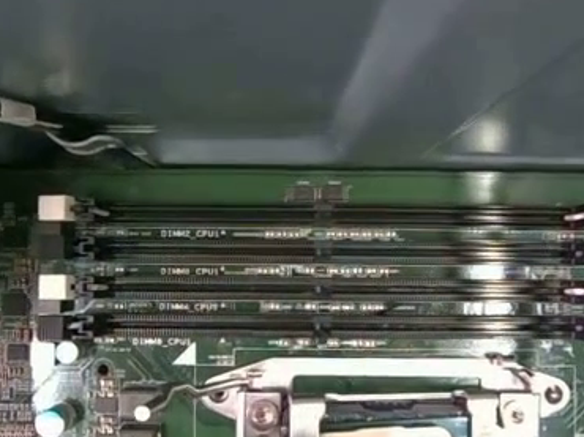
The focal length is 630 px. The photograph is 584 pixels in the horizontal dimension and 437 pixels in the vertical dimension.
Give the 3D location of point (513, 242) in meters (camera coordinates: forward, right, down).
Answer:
(0.178, 0.062, 0.007)

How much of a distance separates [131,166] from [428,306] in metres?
0.092

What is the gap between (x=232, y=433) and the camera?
6.69 inches

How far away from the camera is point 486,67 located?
10.6 centimetres

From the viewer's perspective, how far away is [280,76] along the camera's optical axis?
0.377 ft

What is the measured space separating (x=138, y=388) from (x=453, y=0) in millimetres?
129

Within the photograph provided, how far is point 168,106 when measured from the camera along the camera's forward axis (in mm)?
135

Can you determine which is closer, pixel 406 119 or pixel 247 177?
pixel 406 119

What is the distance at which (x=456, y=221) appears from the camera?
0.178 meters

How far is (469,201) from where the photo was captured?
7.07 inches

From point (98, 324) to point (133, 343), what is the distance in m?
0.012

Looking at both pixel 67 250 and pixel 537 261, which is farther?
pixel 537 261

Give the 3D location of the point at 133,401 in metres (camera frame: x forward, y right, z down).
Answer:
(0.164, -0.043, 0.050)

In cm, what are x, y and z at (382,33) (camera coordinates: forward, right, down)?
(9.6, 1.3, -2.7)

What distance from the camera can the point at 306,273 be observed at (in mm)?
175

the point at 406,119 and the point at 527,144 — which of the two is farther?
the point at 527,144

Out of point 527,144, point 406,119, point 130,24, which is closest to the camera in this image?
point 130,24

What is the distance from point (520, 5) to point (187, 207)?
0.361 feet

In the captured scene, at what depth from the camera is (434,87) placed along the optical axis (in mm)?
117

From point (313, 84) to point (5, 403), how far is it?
123 mm

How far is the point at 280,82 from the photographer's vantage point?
0.119 metres

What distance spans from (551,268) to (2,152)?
0.497 feet

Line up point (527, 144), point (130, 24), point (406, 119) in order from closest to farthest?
point (130, 24), point (406, 119), point (527, 144)
